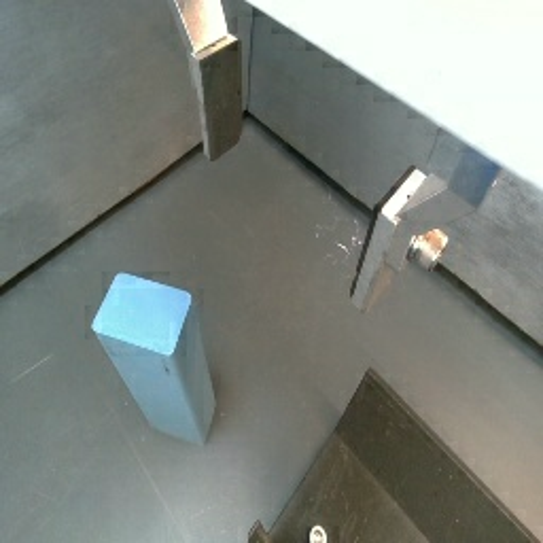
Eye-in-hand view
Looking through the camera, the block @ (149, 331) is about 0.148 metres away.
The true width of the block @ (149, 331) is 0.045 metres.
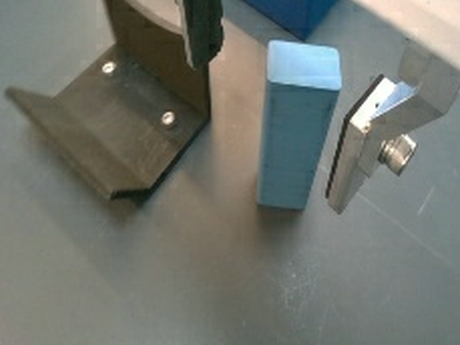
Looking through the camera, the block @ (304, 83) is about 0.167 metres away.
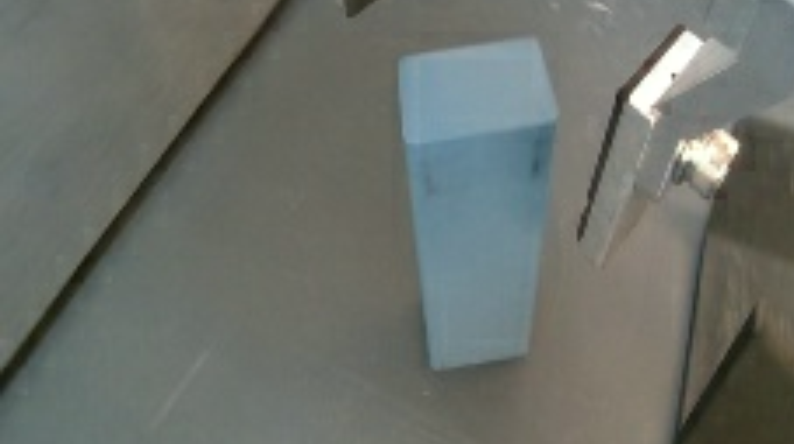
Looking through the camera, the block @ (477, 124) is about 0.141 metres away.
